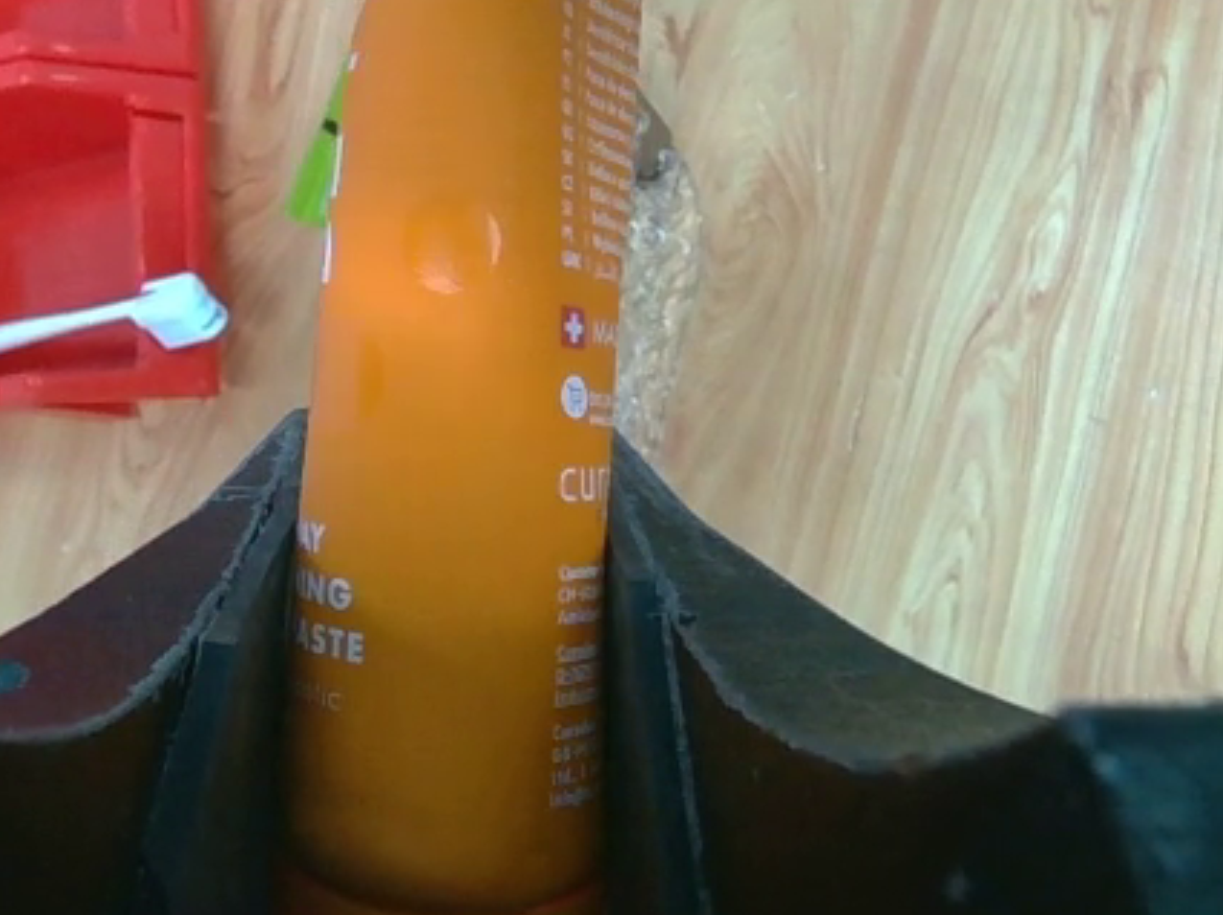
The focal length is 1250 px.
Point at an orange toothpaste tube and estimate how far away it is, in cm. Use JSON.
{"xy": [447, 579], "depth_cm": 9.4}
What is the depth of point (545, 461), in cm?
9.6
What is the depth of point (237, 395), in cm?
47.1
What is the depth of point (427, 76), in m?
0.097
